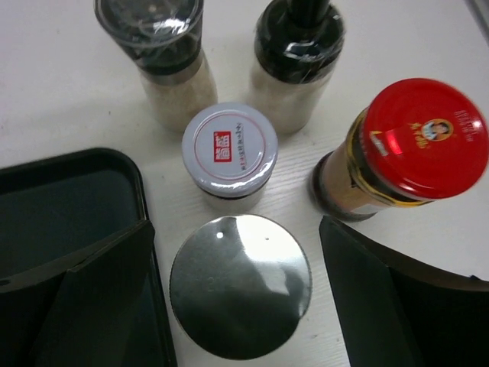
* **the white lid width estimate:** 6.0 centimeters
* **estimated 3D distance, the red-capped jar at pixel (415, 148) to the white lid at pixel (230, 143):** 10.3 centimeters
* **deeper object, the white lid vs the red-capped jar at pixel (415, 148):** The white lid
